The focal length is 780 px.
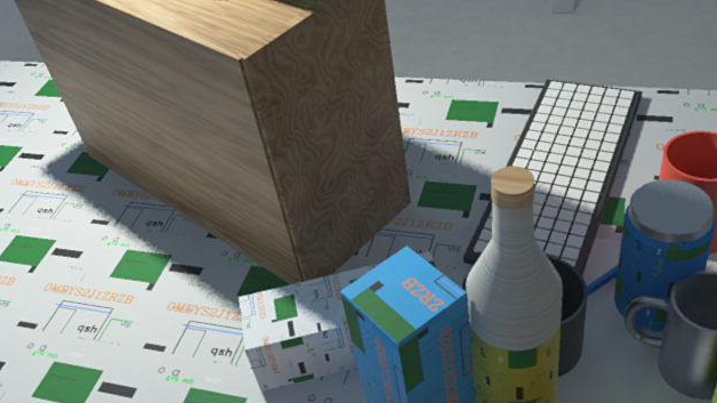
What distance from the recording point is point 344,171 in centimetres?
86.8

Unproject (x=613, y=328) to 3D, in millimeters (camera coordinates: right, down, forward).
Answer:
(263, 131, 819)

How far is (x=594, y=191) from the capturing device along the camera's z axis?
945mm

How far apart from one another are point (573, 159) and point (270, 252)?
396 mm

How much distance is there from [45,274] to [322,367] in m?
0.417

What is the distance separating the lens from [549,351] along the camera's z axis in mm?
651

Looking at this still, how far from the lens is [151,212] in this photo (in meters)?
1.056

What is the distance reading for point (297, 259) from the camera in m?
0.874

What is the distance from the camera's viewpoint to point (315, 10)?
73.6 centimetres

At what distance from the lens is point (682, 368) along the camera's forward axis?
73.2 cm

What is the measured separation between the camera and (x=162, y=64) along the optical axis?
806 mm

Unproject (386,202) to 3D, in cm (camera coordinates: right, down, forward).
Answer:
(3.4, 0.1, 95.6)

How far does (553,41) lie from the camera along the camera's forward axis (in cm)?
282.3

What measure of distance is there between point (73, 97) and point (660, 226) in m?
0.764

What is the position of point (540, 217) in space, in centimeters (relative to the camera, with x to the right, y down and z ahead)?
(21.2, 1.9, 92.5)
